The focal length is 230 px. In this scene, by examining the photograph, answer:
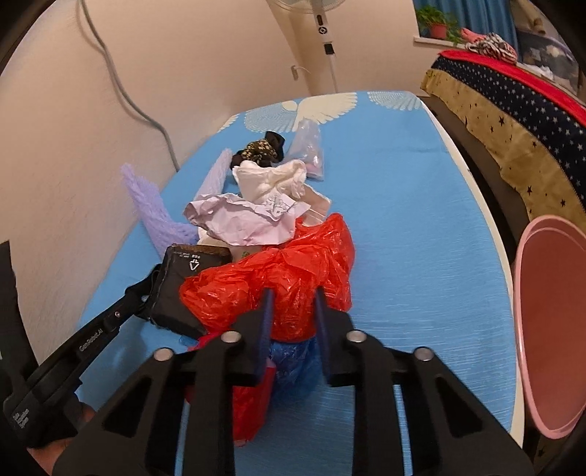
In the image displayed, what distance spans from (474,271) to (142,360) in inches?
11.41

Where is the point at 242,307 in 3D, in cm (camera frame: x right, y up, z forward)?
(-2.6, -3.5, 10.8)

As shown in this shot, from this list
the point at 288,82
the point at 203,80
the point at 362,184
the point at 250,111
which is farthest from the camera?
the point at 288,82

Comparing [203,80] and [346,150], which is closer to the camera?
[346,150]

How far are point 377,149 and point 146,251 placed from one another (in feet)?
1.086

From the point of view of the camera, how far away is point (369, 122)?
324 mm

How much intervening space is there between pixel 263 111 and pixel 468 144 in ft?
2.075

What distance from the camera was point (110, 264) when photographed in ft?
0.847

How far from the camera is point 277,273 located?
10.9 cm

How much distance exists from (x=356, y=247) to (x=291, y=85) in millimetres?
1116

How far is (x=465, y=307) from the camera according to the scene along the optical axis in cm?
11.3

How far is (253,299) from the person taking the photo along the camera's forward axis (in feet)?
0.360

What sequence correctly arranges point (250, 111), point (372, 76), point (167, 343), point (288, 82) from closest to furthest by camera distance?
point (167, 343) < point (250, 111) < point (288, 82) < point (372, 76)

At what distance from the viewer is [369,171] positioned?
240mm

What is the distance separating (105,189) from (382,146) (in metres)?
0.405

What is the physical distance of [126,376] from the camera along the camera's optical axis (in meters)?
0.140

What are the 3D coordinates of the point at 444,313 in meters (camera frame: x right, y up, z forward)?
(0.100, -0.049, 0.118)

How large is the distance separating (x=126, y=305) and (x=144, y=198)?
120 millimetres

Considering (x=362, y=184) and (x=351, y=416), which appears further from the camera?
(x=362, y=184)

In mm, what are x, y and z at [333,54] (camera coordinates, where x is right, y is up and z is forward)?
(219, 999, 909)

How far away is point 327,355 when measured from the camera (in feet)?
0.231

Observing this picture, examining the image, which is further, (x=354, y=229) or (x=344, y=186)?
(x=344, y=186)

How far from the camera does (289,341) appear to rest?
10.9 cm
